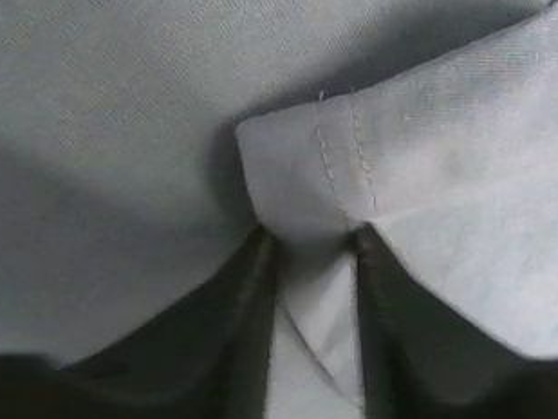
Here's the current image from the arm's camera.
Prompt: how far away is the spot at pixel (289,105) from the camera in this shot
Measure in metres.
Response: 0.139

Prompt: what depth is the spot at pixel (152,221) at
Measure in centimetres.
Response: 14.3

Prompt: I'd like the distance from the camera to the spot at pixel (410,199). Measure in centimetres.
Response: 15.7

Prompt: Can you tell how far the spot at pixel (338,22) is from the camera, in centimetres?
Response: 13.2

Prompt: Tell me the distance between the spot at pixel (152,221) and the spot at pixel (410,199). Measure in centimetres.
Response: 5.6

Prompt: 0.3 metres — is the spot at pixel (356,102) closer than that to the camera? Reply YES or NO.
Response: YES

